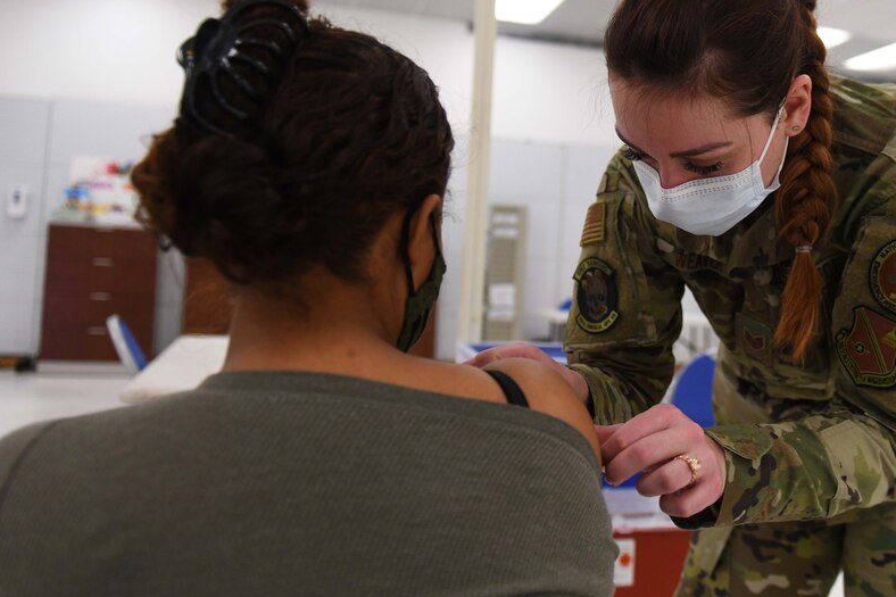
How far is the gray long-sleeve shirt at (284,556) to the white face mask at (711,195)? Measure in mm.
Straight line: 501 millimetres.
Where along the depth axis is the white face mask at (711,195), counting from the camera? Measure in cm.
Close to 93.5 centimetres.
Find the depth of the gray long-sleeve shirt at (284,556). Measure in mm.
Roughly 596 millimetres.
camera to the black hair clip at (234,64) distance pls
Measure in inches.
I'd say 25.7 inches.
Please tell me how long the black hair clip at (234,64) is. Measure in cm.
It's 9.3 centimetres long.
